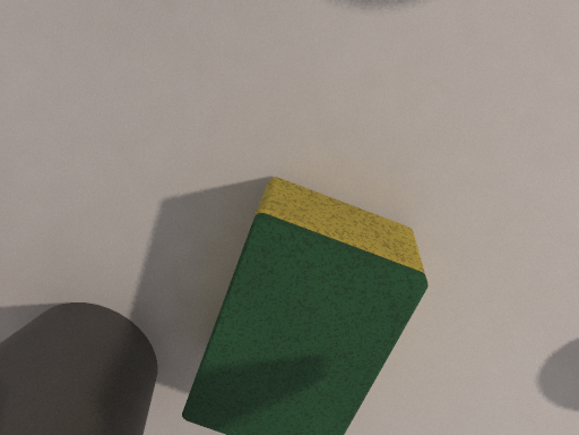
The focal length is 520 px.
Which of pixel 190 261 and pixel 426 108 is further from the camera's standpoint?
pixel 190 261

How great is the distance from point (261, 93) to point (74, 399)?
0.120 metres

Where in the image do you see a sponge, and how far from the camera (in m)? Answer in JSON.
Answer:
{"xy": [305, 317], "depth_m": 0.167}

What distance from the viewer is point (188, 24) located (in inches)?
6.81

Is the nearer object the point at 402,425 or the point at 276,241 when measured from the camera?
the point at 276,241

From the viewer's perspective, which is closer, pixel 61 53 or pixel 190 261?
pixel 61 53

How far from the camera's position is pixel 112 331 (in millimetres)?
211

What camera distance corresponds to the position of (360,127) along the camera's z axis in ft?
0.595

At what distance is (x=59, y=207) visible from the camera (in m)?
0.206

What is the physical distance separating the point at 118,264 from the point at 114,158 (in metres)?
0.046

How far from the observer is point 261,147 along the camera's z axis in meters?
0.188

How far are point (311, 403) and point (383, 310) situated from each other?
1.80 inches

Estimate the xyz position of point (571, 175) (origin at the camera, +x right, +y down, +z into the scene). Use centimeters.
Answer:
(9.8, -1.5, 18.1)

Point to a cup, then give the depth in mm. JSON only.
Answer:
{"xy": [76, 374], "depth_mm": 179}

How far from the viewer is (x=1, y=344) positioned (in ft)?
0.634

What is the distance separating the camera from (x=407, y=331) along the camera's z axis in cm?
21.3

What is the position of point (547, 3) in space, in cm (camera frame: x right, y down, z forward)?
(8.0, -6.6, 16.0)

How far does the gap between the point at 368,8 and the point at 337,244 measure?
0.076 m

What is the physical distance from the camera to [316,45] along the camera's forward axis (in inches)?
6.76
